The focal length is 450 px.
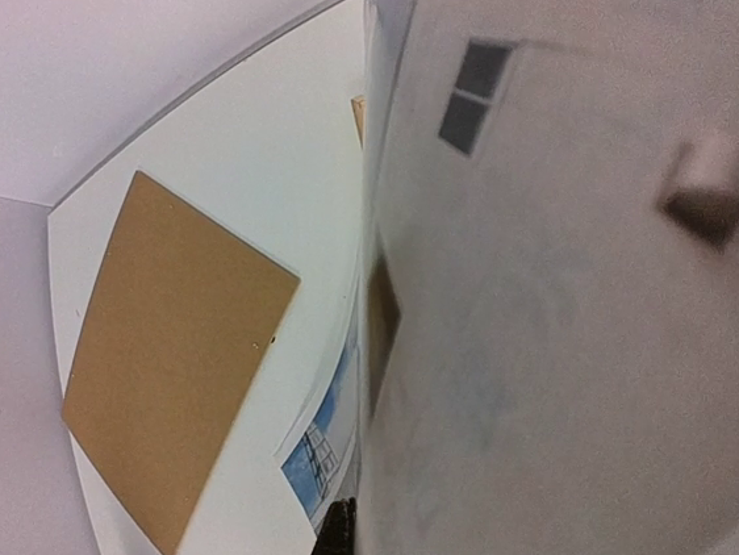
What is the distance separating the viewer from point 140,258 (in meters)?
0.504

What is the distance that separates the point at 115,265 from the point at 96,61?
261mm

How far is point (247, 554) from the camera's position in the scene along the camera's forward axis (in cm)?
40.2

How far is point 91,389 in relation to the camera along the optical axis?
53.6cm

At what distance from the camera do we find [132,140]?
563 mm

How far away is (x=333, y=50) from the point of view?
413 mm

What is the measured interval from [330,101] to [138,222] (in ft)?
0.953

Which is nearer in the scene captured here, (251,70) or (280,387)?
(280,387)

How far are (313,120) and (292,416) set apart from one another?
277 millimetres

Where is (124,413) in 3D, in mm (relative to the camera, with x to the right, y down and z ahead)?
(-312, 172, 499)

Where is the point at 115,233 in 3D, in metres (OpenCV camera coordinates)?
(-0.339, -0.061, 0.537)

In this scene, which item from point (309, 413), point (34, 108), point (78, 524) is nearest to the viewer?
point (309, 413)

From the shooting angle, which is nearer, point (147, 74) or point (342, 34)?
point (342, 34)

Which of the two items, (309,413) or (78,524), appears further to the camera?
(78,524)

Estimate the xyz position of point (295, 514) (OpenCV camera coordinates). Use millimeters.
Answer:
(-69, 223, 381)

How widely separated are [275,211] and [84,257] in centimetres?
35.9

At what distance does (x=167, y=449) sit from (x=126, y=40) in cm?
46.7

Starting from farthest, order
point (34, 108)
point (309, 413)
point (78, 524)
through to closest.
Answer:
point (78, 524) → point (34, 108) → point (309, 413)

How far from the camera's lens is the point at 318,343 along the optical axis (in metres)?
0.387

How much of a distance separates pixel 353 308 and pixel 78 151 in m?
0.509

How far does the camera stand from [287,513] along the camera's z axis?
38.5 cm

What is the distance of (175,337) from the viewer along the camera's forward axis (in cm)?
46.4

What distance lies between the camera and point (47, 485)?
1.684ft
